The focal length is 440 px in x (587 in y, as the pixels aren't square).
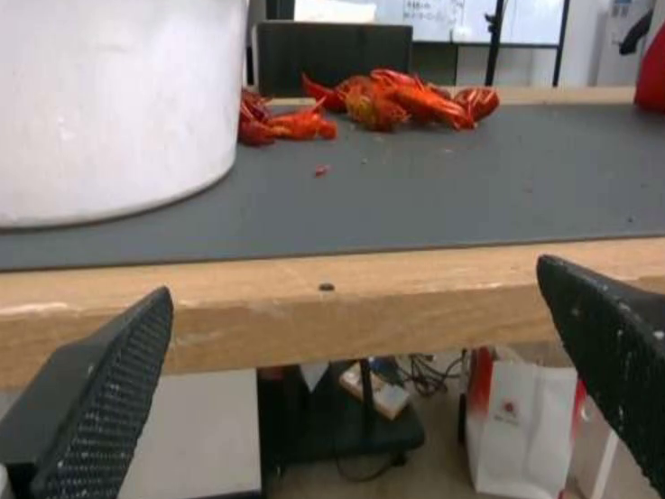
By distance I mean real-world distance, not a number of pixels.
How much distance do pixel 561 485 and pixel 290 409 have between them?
2.199 feet

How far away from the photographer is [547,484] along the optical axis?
1070 mm

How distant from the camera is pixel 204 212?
0.224 meters

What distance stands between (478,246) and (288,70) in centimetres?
48.1

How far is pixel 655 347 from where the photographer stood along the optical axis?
0.262 feet

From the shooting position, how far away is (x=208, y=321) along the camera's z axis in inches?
6.16

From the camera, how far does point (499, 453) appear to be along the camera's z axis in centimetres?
107.6

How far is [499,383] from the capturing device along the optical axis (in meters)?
1.031

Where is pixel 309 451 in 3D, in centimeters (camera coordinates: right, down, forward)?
(-6.0, 38.0, 109.8)

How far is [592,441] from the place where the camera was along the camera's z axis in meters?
1.085

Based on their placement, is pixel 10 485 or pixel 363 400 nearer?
pixel 10 485

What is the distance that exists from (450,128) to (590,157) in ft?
0.414

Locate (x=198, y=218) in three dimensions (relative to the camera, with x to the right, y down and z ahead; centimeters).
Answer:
(-6.8, -1.1, 21.7)

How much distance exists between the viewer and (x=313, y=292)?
0.537 ft

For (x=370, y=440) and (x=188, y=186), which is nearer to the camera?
(x=188, y=186)

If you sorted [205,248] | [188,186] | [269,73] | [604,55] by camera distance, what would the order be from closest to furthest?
[205,248] < [188,186] < [269,73] < [604,55]

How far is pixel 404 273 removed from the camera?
180 millimetres

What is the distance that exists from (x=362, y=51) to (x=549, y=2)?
2522mm

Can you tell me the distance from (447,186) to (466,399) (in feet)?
3.165

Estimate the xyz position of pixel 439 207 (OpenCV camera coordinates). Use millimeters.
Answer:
(57, -17, 240)

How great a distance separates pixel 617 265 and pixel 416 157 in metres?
0.164

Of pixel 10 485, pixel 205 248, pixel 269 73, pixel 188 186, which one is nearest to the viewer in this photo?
pixel 10 485

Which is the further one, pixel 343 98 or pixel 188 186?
pixel 343 98
